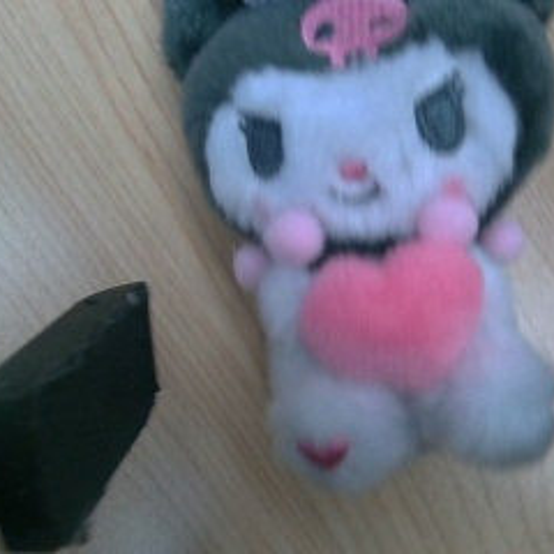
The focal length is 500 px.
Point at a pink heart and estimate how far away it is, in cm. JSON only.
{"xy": [391, 312], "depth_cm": 8.0}
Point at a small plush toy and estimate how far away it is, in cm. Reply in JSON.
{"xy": [370, 105], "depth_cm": 8.9}
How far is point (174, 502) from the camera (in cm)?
12.8
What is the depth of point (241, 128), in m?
0.082
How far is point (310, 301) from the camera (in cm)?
7.3
